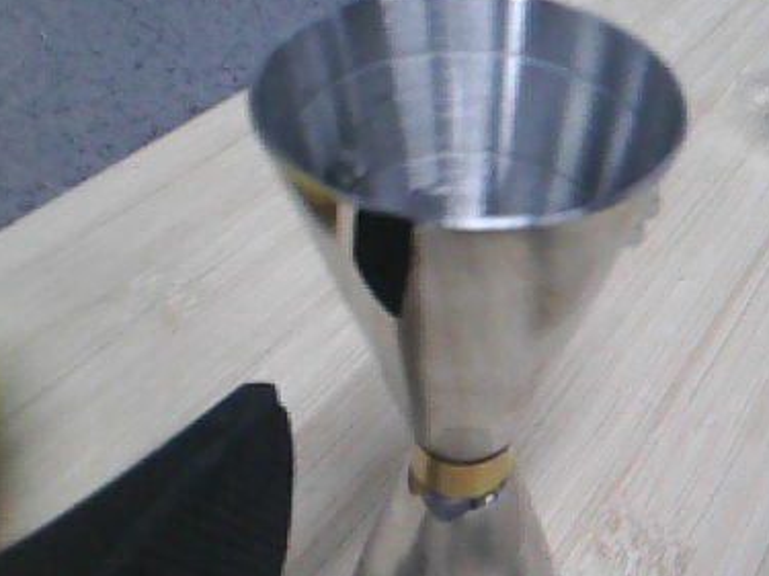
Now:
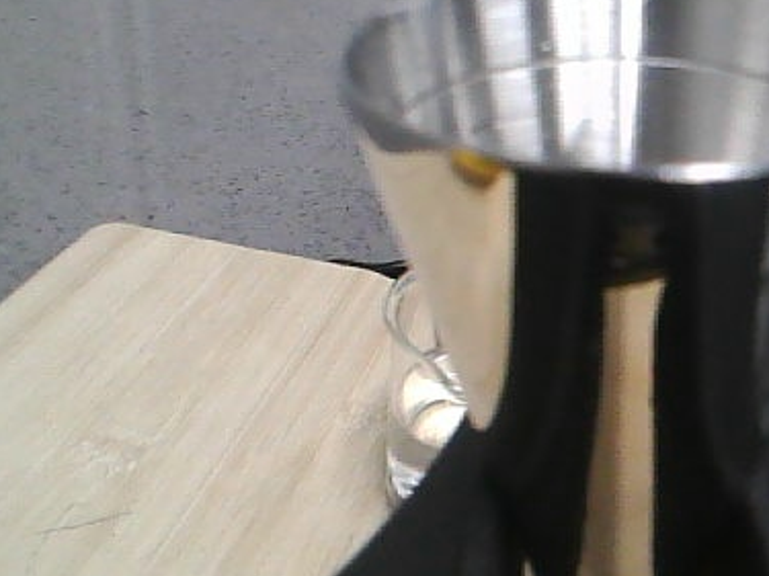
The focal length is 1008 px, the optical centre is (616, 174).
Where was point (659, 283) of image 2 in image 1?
moved
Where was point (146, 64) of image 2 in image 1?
out of view
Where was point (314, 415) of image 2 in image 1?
[714, 76]
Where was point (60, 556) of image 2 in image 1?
hidden
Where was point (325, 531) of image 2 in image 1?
[721, 153]
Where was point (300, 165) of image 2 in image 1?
out of view
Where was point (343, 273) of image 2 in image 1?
out of view
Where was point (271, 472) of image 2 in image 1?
hidden
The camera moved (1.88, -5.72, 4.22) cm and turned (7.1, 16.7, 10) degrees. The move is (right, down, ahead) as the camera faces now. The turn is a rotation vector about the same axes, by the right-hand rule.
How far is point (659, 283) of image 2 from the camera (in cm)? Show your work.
Match in image 1: it moved, so can't triangulate
Depth: about 6.5 cm
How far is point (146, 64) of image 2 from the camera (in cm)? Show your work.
Match in image 1: out of view, so can't triangulate
Depth: about 52.6 cm
